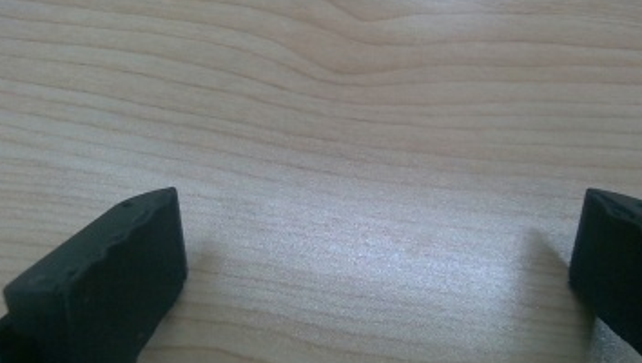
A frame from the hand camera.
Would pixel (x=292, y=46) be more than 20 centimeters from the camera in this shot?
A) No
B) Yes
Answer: A)
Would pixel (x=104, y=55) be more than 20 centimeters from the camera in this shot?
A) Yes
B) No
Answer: B)
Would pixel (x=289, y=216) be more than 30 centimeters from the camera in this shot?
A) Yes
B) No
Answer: B)
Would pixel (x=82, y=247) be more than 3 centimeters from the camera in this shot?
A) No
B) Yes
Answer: B)
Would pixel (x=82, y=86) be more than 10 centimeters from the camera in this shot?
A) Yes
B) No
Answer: A)
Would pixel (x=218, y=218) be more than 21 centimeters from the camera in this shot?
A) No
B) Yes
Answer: A)
